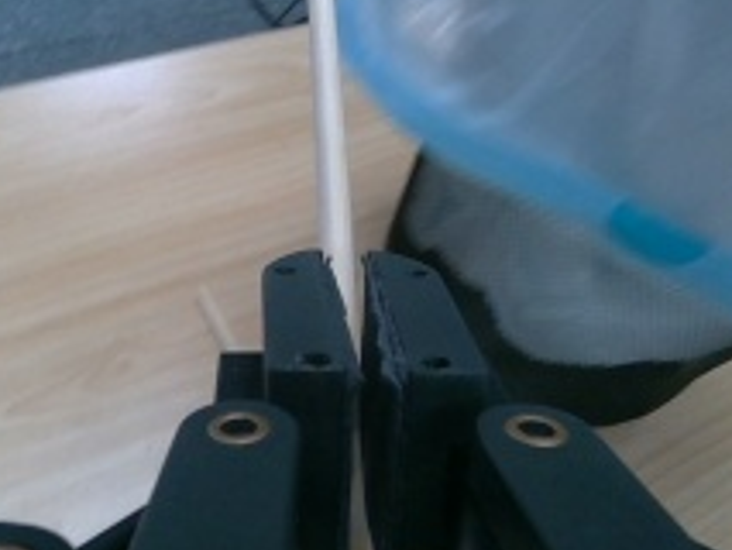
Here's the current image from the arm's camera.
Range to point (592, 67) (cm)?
22.6 cm.
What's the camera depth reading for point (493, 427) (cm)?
7.7 cm.
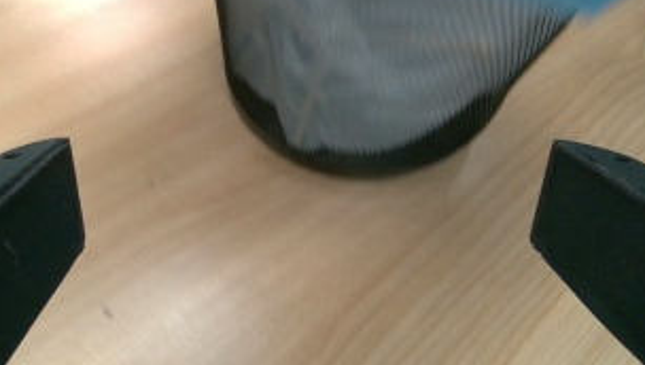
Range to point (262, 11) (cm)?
22.3 cm.
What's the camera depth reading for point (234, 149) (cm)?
29.5 cm.
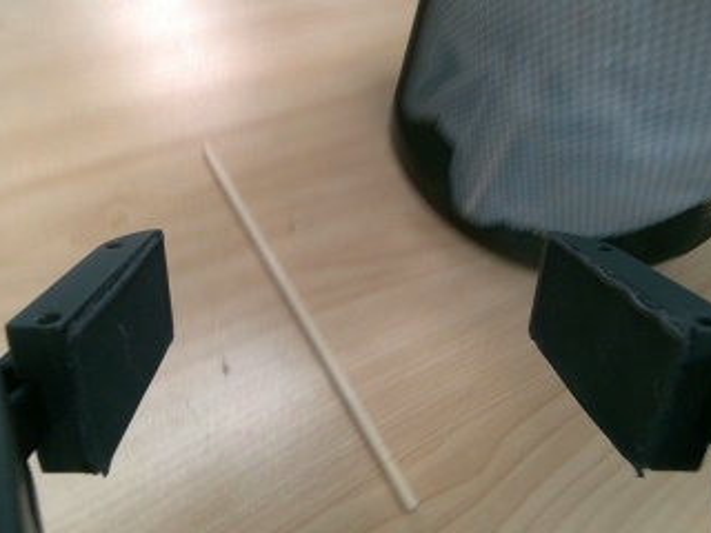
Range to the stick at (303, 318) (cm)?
21.9 cm.
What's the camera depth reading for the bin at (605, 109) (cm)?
18.3 cm.
